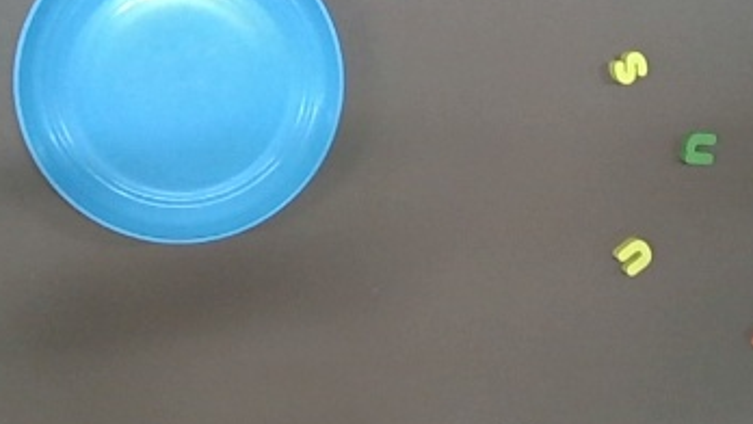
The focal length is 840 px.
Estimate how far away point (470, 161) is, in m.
0.58
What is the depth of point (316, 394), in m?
0.59
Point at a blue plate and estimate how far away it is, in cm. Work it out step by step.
Position in the image: (180, 83)
Edge pixels: (31, 8), (325, 155)
Size in pixels = sqrt((325 - 31)^2 + (155 - 8)^2) = 329 px
Real size ≈ 19.8 cm
Depth = focal length * real size / size in pixels = 840 * 19.8 / 329 = 50.6 cm
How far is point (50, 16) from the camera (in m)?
0.49
